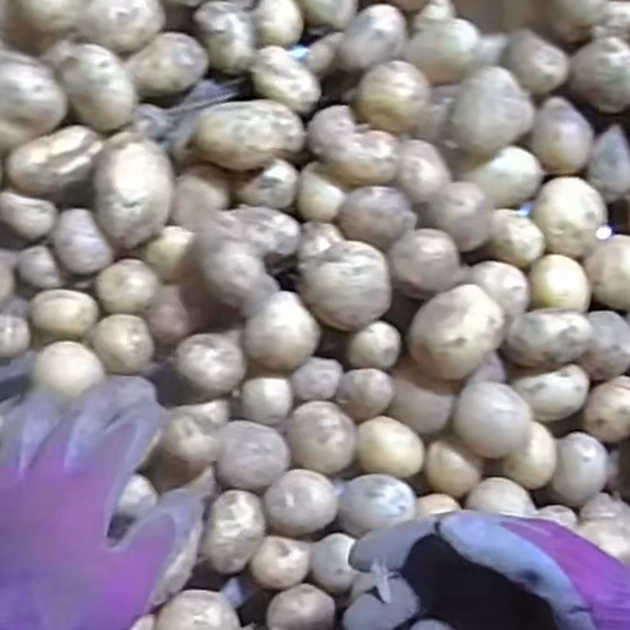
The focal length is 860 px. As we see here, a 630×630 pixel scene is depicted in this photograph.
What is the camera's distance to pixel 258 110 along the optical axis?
50.0 cm

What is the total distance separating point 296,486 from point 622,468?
206 mm

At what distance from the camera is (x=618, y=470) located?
52.1cm

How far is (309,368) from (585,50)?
0.256 m

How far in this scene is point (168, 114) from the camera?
1.817 ft

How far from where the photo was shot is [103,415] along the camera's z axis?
466mm

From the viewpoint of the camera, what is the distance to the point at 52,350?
50.9cm

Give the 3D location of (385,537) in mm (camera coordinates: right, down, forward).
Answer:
(34, 106, 401)

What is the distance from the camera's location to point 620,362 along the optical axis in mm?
513

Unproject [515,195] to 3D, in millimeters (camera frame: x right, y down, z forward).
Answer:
(128, -75, 539)

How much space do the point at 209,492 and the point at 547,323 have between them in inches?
8.79

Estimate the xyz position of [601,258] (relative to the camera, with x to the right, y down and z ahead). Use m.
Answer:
(0.178, -0.035, 0.521)

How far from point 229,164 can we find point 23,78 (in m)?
0.122

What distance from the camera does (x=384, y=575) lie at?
40.0 centimetres

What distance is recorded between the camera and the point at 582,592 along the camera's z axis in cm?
36.3

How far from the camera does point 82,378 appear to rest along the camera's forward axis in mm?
494

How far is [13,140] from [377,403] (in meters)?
0.261

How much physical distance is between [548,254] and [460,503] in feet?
0.536
